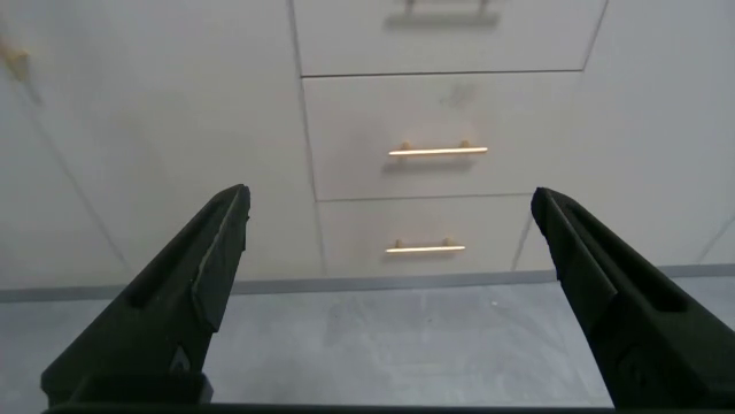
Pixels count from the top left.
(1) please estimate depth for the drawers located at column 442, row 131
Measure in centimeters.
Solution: Approx. 59.8 cm.
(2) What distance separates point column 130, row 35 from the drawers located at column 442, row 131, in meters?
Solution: Approx. 0.457 m.
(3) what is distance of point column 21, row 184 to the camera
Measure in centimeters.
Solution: Approx. 64.2 cm.
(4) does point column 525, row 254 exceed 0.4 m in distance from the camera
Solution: Yes.
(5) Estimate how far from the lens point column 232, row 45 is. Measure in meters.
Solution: Approx. 0.496 m.
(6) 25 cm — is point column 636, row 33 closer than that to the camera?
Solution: No.
